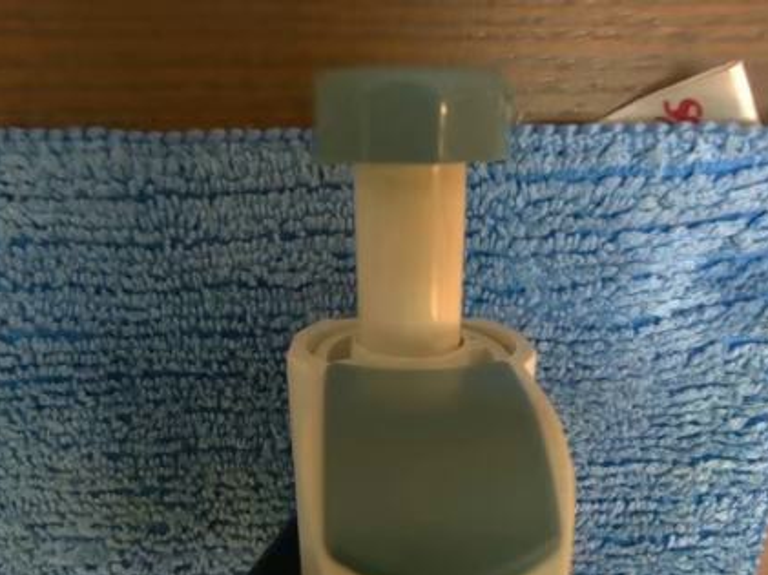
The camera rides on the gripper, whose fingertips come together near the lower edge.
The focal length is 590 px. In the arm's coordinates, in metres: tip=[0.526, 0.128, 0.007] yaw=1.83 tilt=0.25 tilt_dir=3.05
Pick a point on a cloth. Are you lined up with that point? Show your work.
Cloth: pixel (53, 365)
Going straight down, the gripper lands at: (387, 514)
Error right in the picture ≈ -0.055 m
Error up in the picture ≈ 0.029 m
Picture right, in the arm's axes = (cos(yaw), sin(yaw)) = (cos(1.83), sin(1.83)) = (-0.256, 0.967)
Picture up, in the arm's axes = (-sin(yaw), cos(yaw)) = (-0.967, -0.256)
Move = error right × picture right + error up × picture up = -0.055 × (-0.256, 0.967) + 0.029 × (-0.967, -0.256) = (-0.014, -0.061) m
New position = tip + move = (0.526, 0.128) + (-0.014, -0.061) = (0.512, 0.067) m
Length of the move = √((-0.014)² + (-0.061)²) = 0.063 m
Lined up (within 0.02 m)? 0.063 ≥ 0.02, so no
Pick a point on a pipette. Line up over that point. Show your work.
Pipette: pixel (433, 479)
Going straight down, the gripper lands at: (387, 514)
Error right in the picture ≈ 0.005 m
Error up in the picture ≈ 0.029 m
Picture right, in the arm's axes = (cos(yaw), sin(yaw)) = (cos(1.83), sin(1.83)) = (-0.256, 0.967)
Picture up, in the arm's axes = (-sin(yaw), cos(yaw)) = (-0.967, -0.256)
Move = error right × picture right + error up × picture up = 0.005 × (-0.256, 0.967) + 0.029 × (-0.967, -0.256) = (-0.029, -0.003) m
New position = tip + move = (0.526, 0.128) + (-0.029, -0.003) = (0.497, 0.125) m
Length of the move = √((-0.029)² + (-0.003)²) = 0.029 m
Lined up before moving (within 0.02 m)? 0.029 ≥ 0.02, so no
